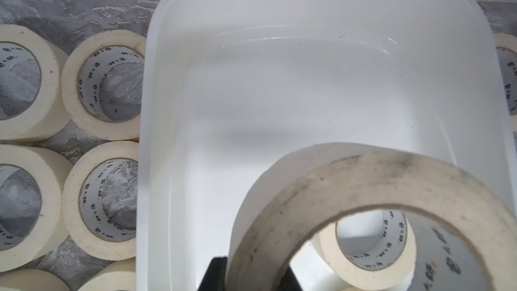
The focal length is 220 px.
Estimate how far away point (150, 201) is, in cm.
18.1
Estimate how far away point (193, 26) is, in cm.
23.5
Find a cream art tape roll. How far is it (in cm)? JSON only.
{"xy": [15, 45], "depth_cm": 24.2}
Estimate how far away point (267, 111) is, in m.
0.28
